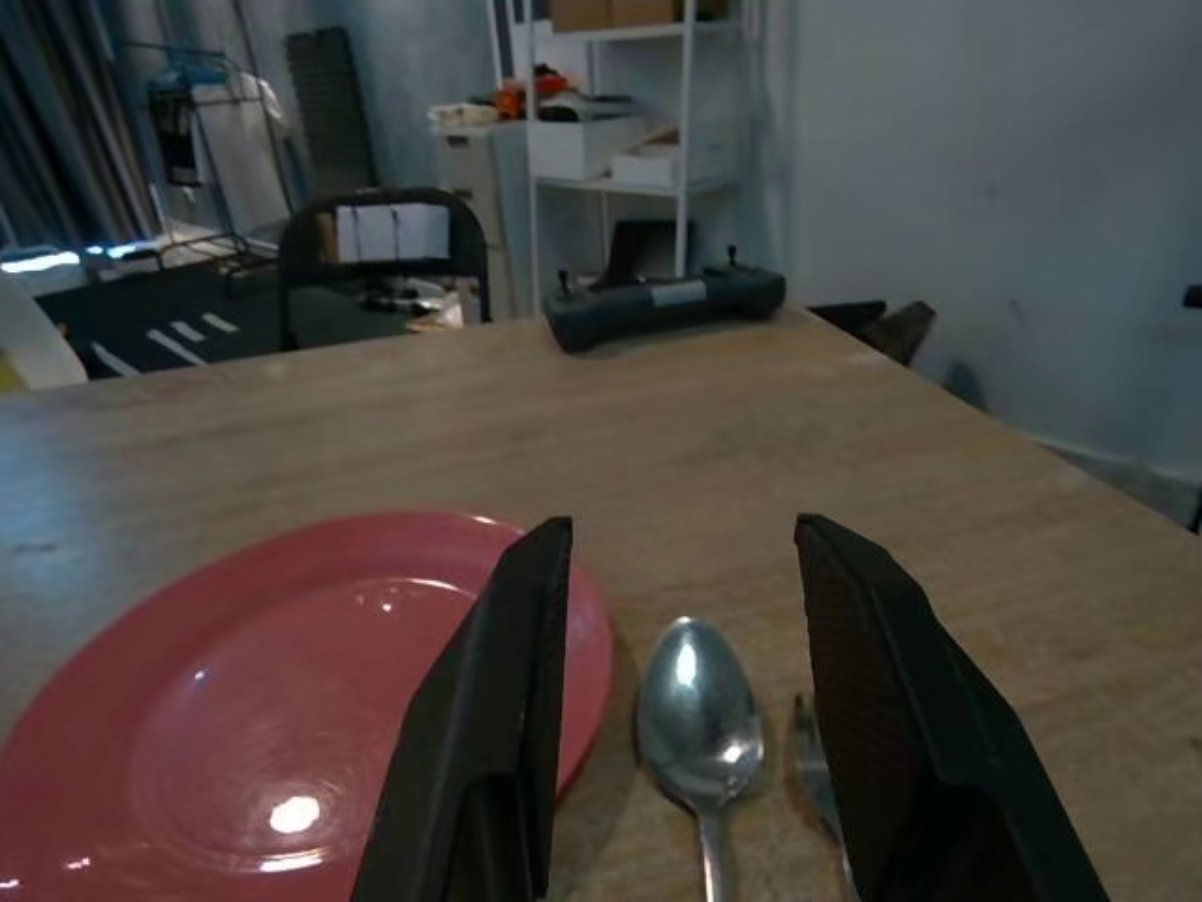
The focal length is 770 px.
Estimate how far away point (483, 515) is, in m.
0.401
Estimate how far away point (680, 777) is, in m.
0.234
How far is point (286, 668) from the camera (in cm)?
30.2
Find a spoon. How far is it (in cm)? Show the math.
Location: (699, 722)
Opposite edges: (655, 781), (763, 730)
Apparent size = √((763 - 655)² + (781 - 730)²) = 119 px
Actual size ≈ 3.8 cm
Depth = focal length × actual size / apparent size = 770 × 3.8 / 119 = 24.6 cm
